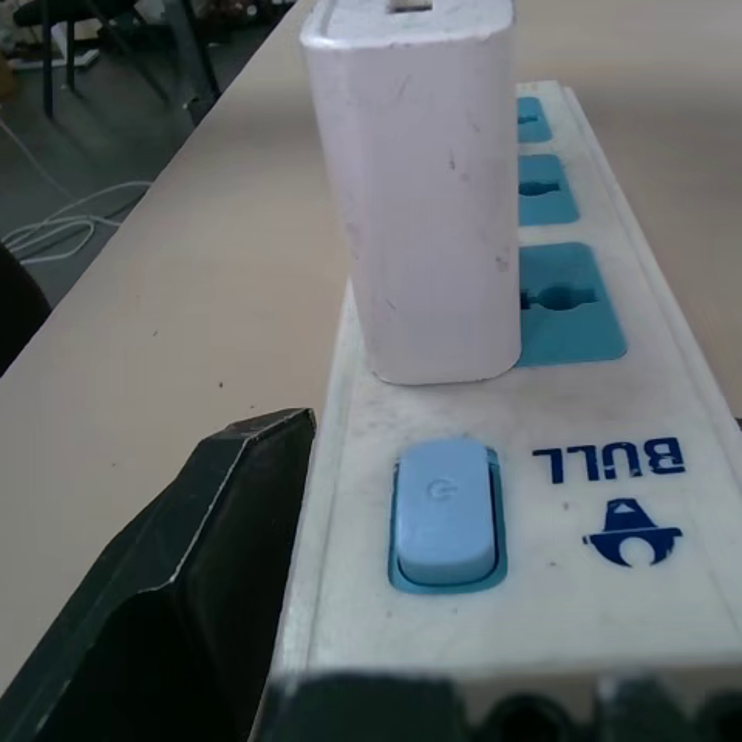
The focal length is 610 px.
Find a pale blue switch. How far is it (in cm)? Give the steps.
Position in the image: (444, 513)
Edge pixels: (394, 515), (493, 509)
Size in the image = √((493 − 394)² + (515 − 509)²) = 99 px
True size ≈ 1.1 cm
Depth = focal length × true size ÷ size in the image = 610 × 1.1 ÷ 99 = 6.8 cm
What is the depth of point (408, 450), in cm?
7.5
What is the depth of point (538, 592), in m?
0.063
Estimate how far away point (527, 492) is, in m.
0.071
